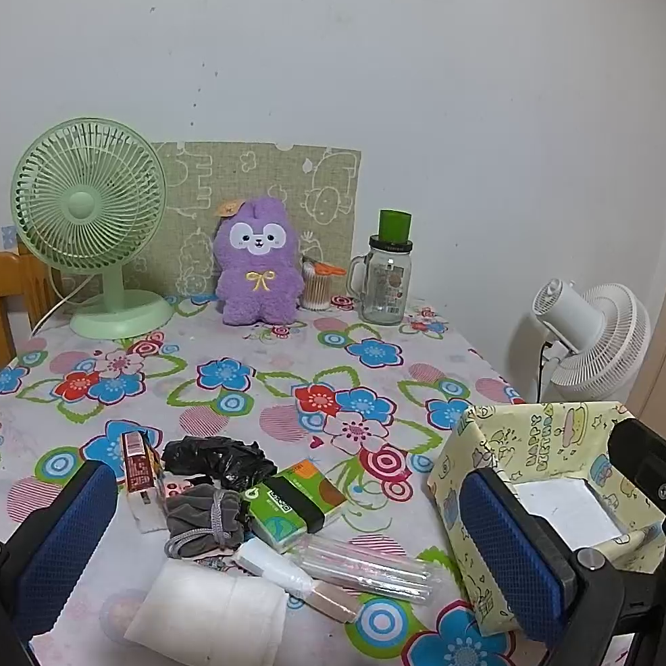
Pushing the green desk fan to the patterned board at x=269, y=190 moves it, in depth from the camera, farther
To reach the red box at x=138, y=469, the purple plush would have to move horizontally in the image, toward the left.
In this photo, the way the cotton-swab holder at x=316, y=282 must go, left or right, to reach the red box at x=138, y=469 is left.
